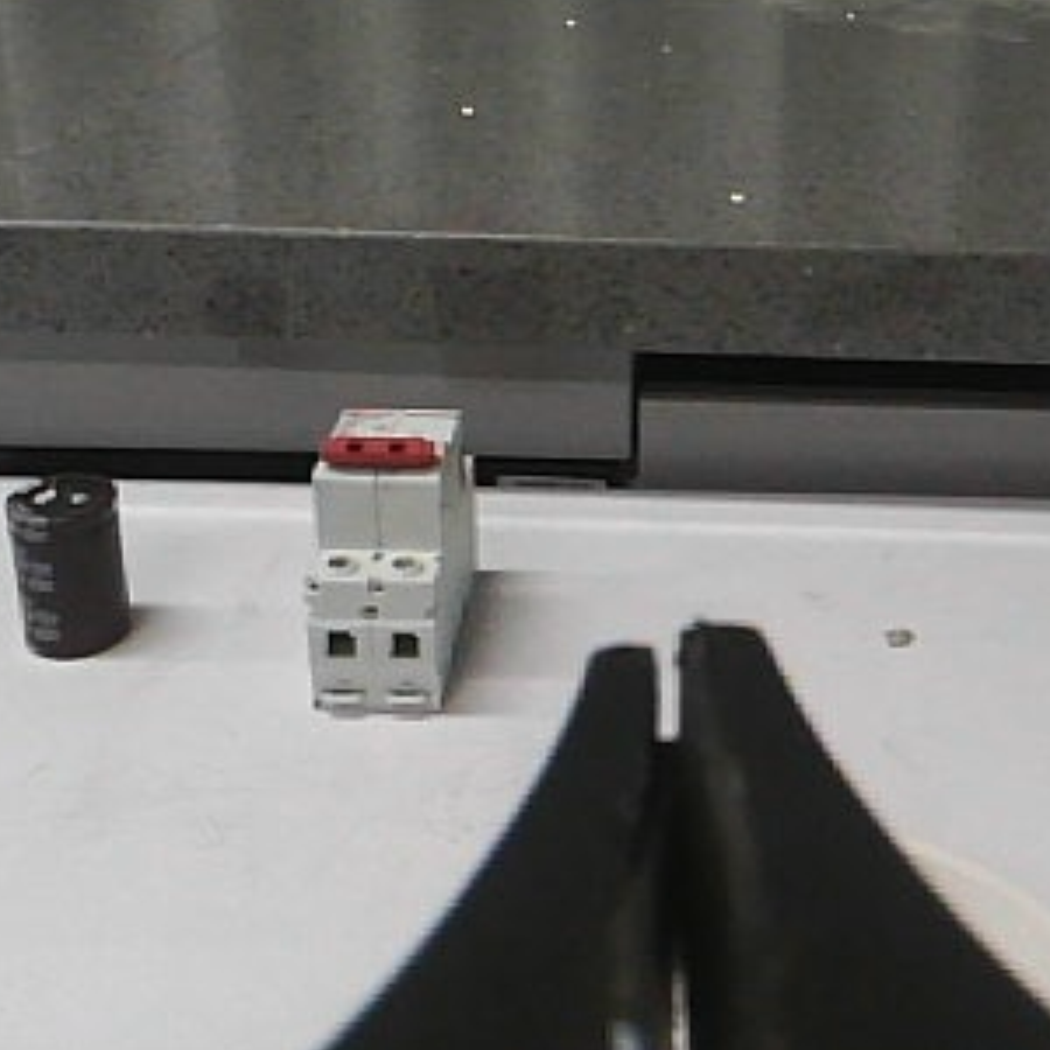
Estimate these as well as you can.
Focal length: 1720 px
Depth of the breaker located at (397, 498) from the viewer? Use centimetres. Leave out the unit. 46.8
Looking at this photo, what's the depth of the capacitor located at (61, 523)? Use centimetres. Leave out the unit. 48.2
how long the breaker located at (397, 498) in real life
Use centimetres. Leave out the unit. 8.3
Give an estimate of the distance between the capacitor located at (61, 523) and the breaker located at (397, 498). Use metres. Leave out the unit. 0.097
